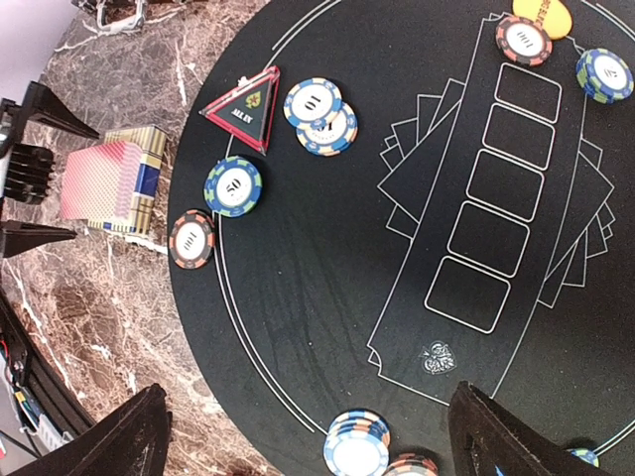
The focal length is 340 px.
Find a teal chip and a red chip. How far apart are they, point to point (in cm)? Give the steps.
Teal chip: at (233, 186), depth: about 22.4 cm
Red chip: at (192, 239), depth: about 23.3 cm
Offset in the image plane: about 4.8 cm
Depth offset = 23.3 - 22.4 = 0.9 cm
Total distance = sqrt(offset in the image plane^2 + depth offset^2) = sqrt(4.8^2 + 0.9^2) = 4.9 cm
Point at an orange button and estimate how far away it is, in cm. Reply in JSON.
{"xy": [544, 14], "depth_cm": 17.4}
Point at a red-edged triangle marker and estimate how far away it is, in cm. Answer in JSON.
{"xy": [243, 109], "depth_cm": 23.4}
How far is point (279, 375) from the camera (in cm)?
21.1
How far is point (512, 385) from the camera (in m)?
0.17
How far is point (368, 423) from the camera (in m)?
0.18
